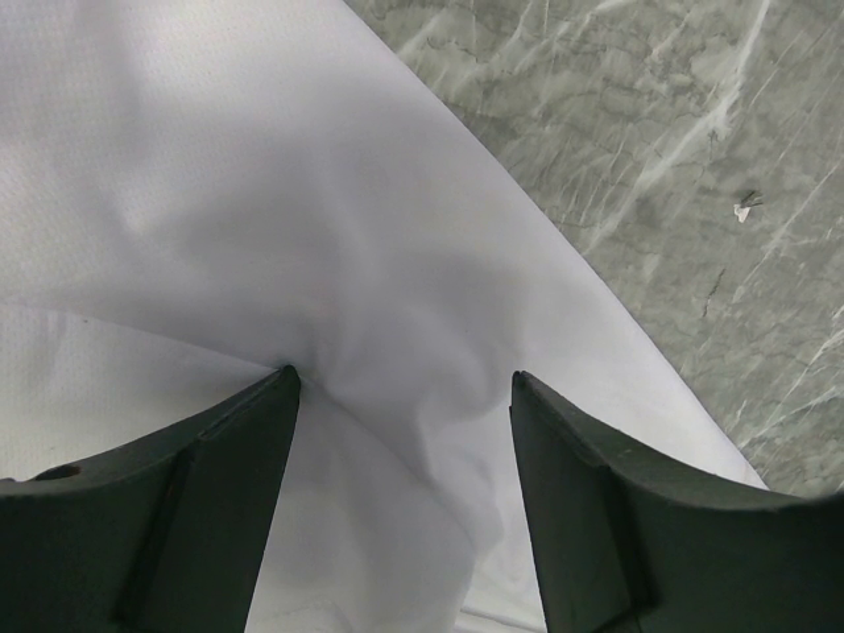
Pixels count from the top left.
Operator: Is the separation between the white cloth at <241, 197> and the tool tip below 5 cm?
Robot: No
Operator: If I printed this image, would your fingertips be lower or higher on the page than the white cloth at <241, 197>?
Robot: Lower
